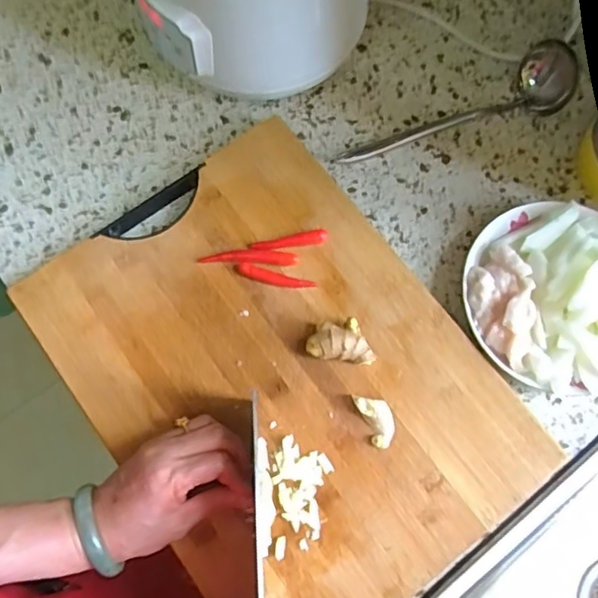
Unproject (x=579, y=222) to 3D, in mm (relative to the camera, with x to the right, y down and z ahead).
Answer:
(246, -67, 500)

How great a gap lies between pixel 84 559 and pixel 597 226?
48.9 centimetres

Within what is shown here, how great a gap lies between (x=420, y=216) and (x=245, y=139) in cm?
18.2

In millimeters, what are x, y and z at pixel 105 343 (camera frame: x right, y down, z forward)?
(-164, 37, 482)

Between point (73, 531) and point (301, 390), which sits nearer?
point (73, 531)

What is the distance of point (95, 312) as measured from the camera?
0.49m

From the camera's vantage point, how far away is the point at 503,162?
554 mm

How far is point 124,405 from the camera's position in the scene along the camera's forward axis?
46.7 cm

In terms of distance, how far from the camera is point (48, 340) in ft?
1.60

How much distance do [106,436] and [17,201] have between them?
0.807ft

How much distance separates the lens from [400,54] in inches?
23.07

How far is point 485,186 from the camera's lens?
0.55 m

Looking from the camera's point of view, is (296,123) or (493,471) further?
(296,123)

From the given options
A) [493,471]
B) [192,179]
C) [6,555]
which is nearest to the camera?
[6,555]

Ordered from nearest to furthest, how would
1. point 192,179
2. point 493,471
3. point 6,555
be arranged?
point 6,555 → point 493,471 → point 192,179

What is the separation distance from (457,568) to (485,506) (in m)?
0.06

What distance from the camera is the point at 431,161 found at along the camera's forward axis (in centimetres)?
55.4

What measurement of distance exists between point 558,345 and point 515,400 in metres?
0.06

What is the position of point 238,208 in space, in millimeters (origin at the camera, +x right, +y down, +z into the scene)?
(-54, -82, 513)

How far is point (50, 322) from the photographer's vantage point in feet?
1.60

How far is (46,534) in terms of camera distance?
378 millimetres

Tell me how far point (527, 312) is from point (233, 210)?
0.878 feet

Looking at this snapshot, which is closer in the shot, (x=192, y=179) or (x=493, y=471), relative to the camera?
(x=493, y=471)
